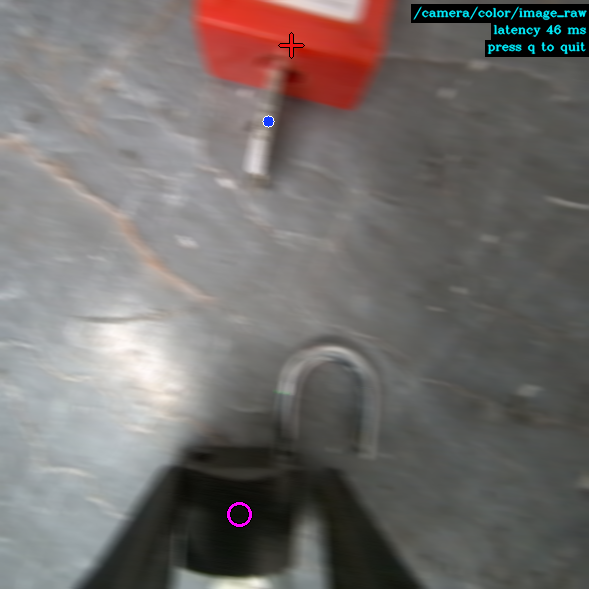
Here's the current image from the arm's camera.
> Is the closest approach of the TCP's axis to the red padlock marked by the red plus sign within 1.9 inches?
No
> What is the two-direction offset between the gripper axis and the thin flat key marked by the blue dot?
0.2 inches right, 3.4 inches up
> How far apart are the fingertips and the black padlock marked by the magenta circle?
0.4 inches
